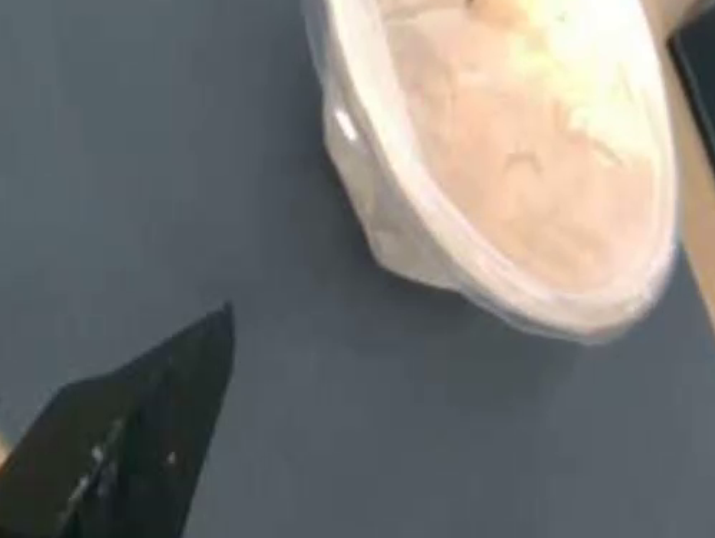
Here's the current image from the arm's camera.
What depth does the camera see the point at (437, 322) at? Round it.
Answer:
Maybe 28 cm.
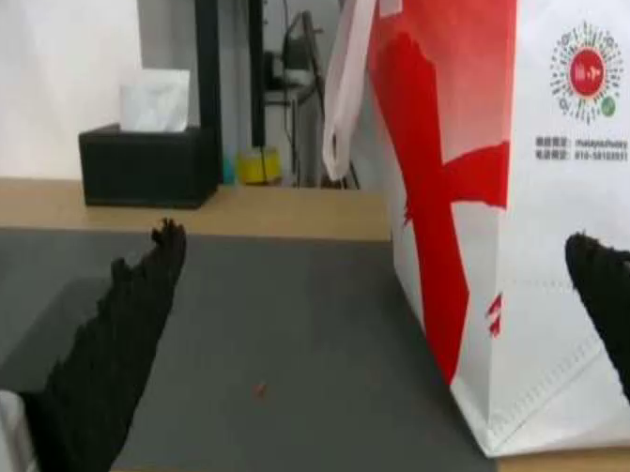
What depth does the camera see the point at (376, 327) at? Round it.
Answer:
Maybe 47 cm.
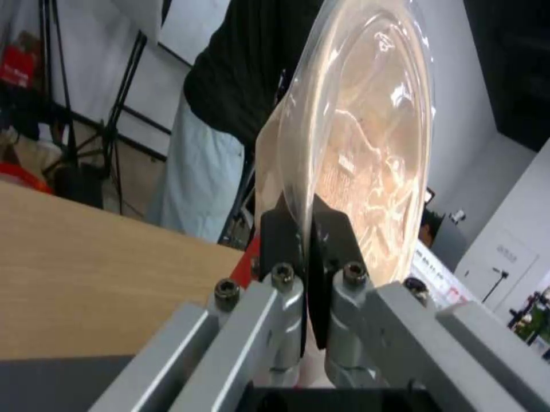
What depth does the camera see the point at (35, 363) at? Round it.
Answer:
Maybe 31 cm.
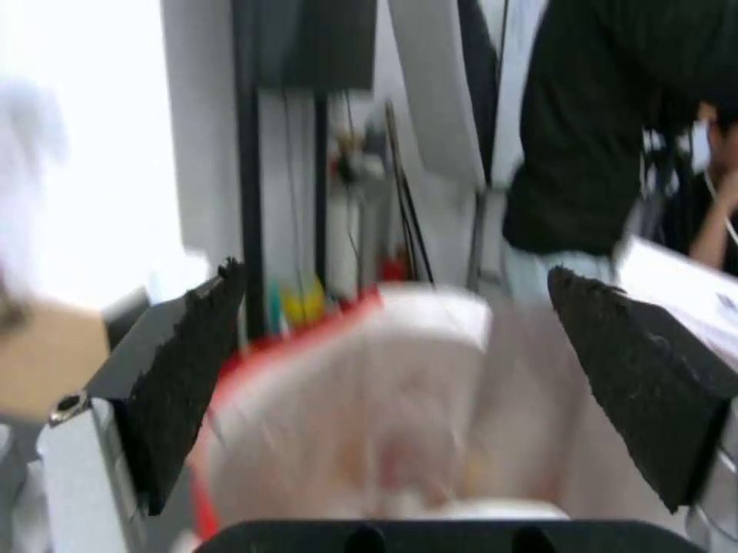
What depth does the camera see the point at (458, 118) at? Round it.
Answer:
Maybe 155 cm.
